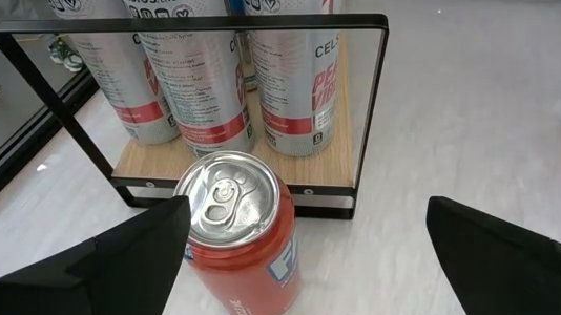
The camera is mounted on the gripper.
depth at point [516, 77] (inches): 15.0
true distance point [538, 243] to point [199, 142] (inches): 8.4
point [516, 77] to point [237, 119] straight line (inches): 13.1
